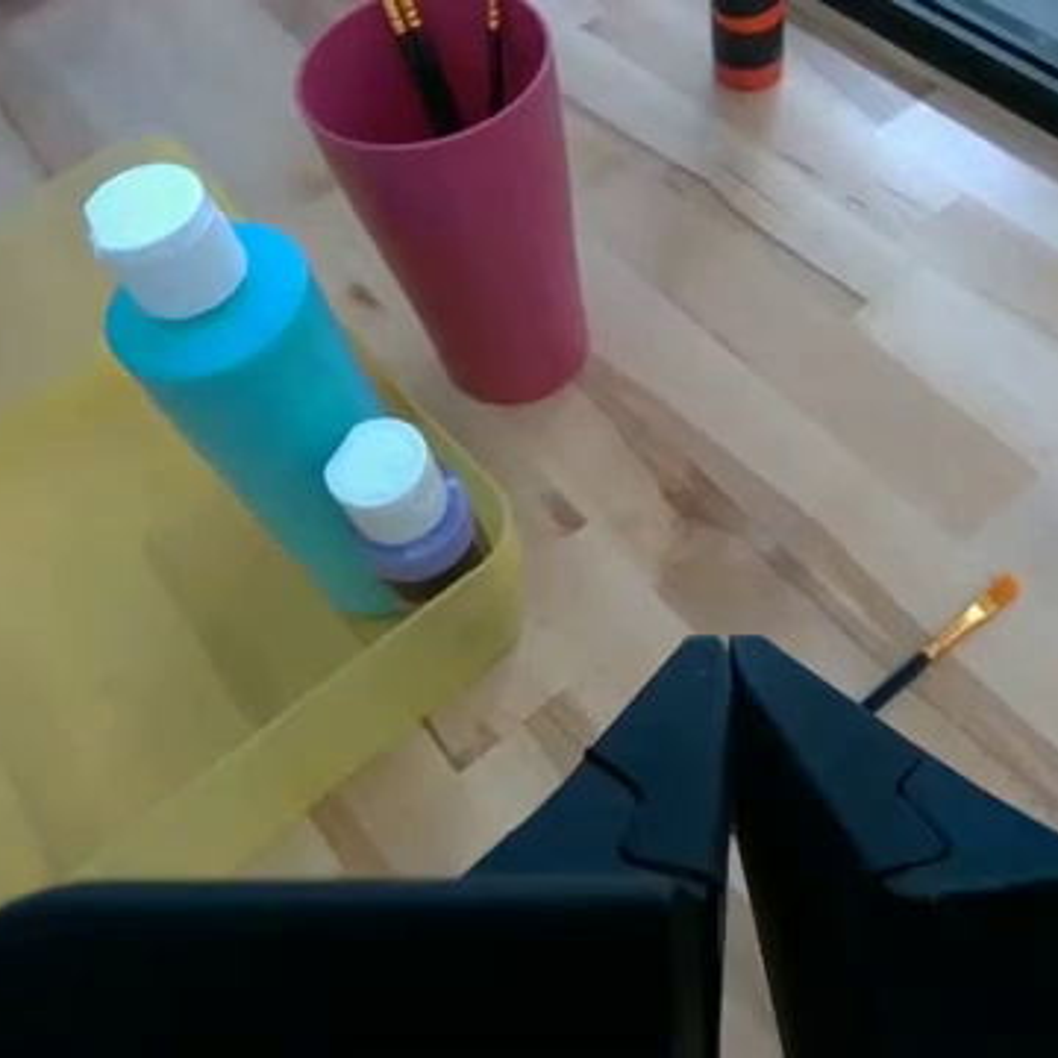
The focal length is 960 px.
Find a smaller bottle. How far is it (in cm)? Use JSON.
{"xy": [401, 498], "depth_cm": 23.4}
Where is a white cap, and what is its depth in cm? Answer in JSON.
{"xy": [166, 239], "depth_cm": 19.7}
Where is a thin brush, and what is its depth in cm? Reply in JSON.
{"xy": [1000, 592], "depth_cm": 31.4}
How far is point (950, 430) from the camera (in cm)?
34.8
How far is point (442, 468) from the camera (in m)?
0.26
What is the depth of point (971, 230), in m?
0.39
